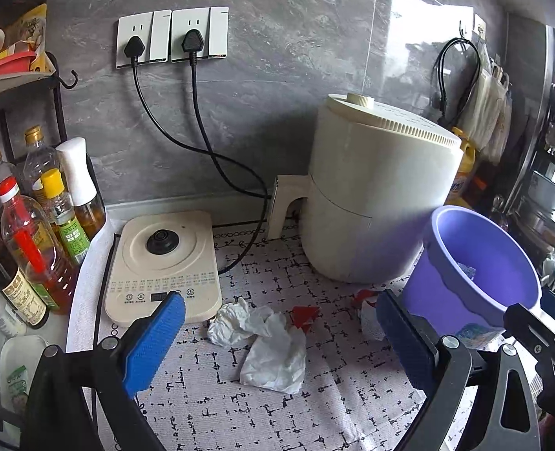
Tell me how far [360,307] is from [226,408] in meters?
0.22

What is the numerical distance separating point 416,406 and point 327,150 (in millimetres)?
356

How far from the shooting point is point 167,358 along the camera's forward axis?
24.3 cm

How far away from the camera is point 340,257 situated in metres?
0.33

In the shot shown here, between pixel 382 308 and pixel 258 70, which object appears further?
pixel 258 70

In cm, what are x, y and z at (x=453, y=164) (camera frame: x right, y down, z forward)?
(22.8, -7.9, 24.5)

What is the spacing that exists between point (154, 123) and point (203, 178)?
0.14m

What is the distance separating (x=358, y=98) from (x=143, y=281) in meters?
0.38

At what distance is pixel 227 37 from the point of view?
27.6cm

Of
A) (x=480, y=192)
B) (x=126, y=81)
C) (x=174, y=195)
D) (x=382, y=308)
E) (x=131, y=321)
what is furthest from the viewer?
(x=480, y=192)

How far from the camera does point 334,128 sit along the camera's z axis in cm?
26.8

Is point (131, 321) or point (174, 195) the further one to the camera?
point (174, 195)

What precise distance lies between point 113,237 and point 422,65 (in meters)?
0.73

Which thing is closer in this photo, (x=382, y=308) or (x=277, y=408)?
(x=382, y=308)

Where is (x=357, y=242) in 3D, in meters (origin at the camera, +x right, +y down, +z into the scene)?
(0.106, 0.023, 0.308)

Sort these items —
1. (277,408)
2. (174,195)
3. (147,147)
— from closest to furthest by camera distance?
(277,408) < (147,147) < (174,195)

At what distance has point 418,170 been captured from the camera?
237mm

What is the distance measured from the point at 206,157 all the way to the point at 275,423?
1.340 feet

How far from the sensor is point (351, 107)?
0.24m

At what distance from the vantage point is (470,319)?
172 millimetres

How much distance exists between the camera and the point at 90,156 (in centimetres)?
32.0

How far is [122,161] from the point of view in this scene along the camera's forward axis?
349 mm

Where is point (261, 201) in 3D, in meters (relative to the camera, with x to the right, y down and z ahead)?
(-0.031, -0.047, 0.468)
